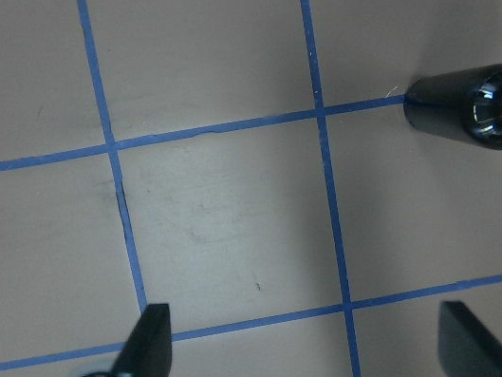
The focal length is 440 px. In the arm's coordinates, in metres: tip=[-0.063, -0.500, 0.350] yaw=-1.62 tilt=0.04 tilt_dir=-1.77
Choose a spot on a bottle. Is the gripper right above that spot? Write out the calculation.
Bottle: at (497, 105)
Going straight down, the gripper lands at: (266, 170)
Offset right in the picture ≈ 0.177 m
Offset up in the picture ≈ 0.074 m
Picture right, in the arm's axes = (cos(yaw), sin(yaw)) = (cos(-1.62), sin(-1.62)) = (-0.049, -0.999)
Picture up, in the arm's axes = (-sin(yaw), cos(yaw)) = (0.999, -0.049)
Move = offset right × picture right + offset up × picture up = 0.177 × (-0.049, -0.999) + 0.074 × (0.999, -0.049) = (0.065, -0.180) m
New position = tip + move = (-0.063, -0.500) + (0.065, -0.180) = (0.002, -0.680) m
Distance to move = √(0.065² + (-0.180)²) = 0.191 m
Lined up (within 0.02 m)? 0.191 ≥ 0.02, so no
